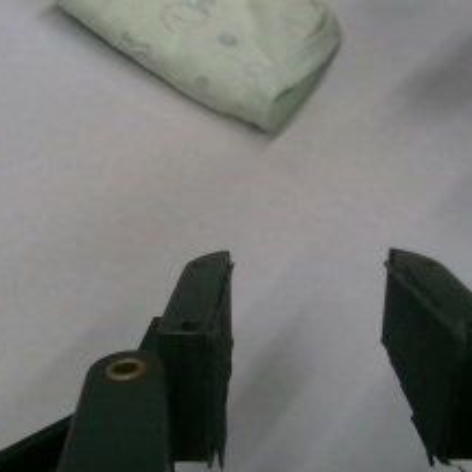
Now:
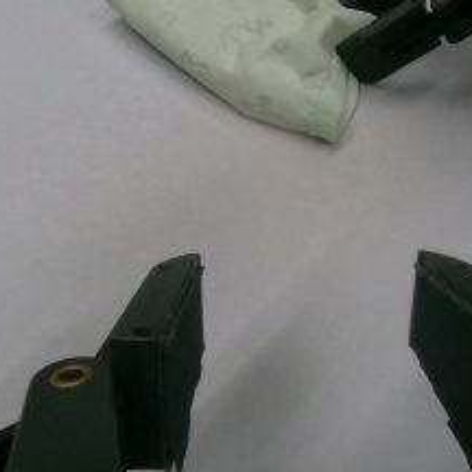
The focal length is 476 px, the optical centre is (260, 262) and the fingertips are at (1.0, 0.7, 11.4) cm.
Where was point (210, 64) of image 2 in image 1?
[152, 43]
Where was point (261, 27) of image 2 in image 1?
[202, 4]
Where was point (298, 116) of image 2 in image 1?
[233, 100]
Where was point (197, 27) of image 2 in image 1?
[136, 6]
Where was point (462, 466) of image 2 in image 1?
[423, 459]
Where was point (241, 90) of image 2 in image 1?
[181, 71]
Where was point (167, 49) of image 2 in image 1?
[104, 30]
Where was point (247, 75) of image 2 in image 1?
[189, 54]
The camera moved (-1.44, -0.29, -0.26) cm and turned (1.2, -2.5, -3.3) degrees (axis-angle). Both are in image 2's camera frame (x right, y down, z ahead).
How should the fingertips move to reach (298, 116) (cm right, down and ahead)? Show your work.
Same point in image 1: (233, 100)
Lens distortion: small
Without the rotation = (233, 100) rotated by (-1.2, 2.5, 3.3) degrees = (263, 111)
Parallax in x = 263 - 298 = -35 px
Pixels from centre = 263 - 260 = 3 px
Depth = (focal length * move right - pixels from centre * move ahead) / parallax = (476 * (-1.44) - 3 * (-0.26)) / (-35) = (-685.44 - (-0.78)) / (-35) = -684.66 / (-35) = 19.6 cm
Right of the camera = (x - centre x) * depth / focal length = (298 - 260) * 19.6 / 476 = 1.6 cm
Down from the camera = (y - centre y) * depth / focal length = (116 - 262) * 19.6 / 476 = -6.0 cm
Offset = (right, down, depth) - fingertips = (1.6, -6.0, 19.6) - (1.0, 0.7, 11.4) = (0.6, -6.7, 8.2) cm
Between the fingers? no
